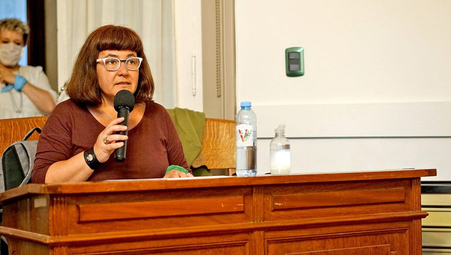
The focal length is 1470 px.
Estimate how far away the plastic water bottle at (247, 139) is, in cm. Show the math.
Opposite edges: (246, 101), (245, 176)
Physical span ≈ 20.3 cm
Apparent span = √((246 − 245)² + (176 − 101)²) = 75 px
Distance from the camera = focal length × physical span / apparent span = 1470 × 20.3 / 75 = 397.9 cm
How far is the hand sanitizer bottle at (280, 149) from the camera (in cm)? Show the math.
Opposite edges: (280, 124), (280, 174)
Physical span ≈ 13.6 cm
Apparent span = 174 − 124 = 50 px
Distance from the camera = focal length × physical span / apparent span = 1470 × 13.6 / 50 = 399.8 cm
